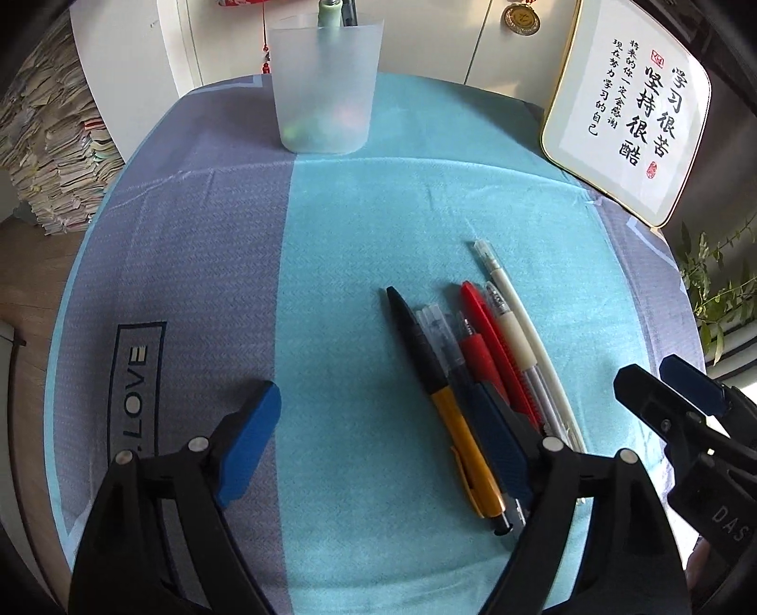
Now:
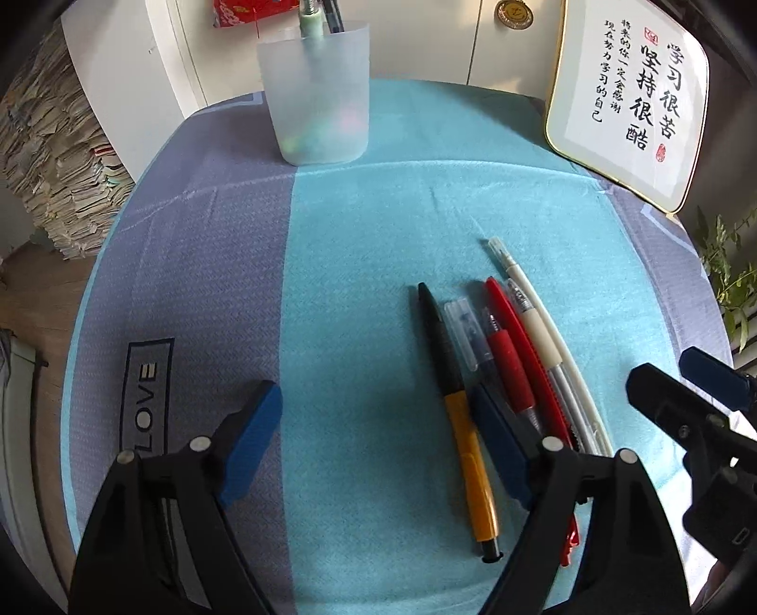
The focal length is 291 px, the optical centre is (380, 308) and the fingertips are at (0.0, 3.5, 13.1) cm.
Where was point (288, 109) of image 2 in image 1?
[293, 96]
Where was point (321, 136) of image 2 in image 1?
[323, 125]
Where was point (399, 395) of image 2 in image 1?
[392, 387]
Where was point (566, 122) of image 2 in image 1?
[562, 133]
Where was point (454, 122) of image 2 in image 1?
[453, 123]
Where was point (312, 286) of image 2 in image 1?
[309, 275]
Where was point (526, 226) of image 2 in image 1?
[516, 230]
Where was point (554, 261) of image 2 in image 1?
[541, 265]
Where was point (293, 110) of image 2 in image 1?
[298, 98]
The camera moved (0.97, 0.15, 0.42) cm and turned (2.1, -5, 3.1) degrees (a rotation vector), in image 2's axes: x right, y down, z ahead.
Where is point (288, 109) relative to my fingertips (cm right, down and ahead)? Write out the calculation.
Same point in image 1: (293, 96)
Lens distortion: noticeable, but triangulation still works here
Corrected for the turn = (293, 96) rotated by (-2.1, 5, -3.1) degrees = (311, 121)
Parallax in x = 311 − 288 = 23 px
Pixels from centre = 311 − 380 = -69 px
Depth = (focal length × move right − pixels from centre × move ahead) ÷ parallax = (291 × 0.97 − (-69) × 0.42) ÷ 23 = (282.27 − (-28.98)) ÷ 23 = 311.25 ÷ 23 = 13.5 cm
Right of the camera ≈ -5.4 cm
Down from the camera ≈ -11.7 cm
Offset = (right, down, depth) − fingertips = (-5.4, -11.7, 13.5) − (0.0, 3.5, 13.1) = (-5.4, -15.2, 0.4) cm
Between the fingers? no
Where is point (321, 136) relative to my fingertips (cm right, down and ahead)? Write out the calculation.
Same point in image 1: (323, 125)
Lens distortion: too large to triangulate
Depth by eye ≈ 16.0 cm
Right of the camera ≈ -3.8 cm
Down from the camera ≈ -11.1 cm
Offset = (right, down, depth) − fingertips = (-3.8, -11.1, 16.0) − (0.0, 3.5, 13.1) = (-3.8, -14.6, 2.9) cm
Between the fingers? no
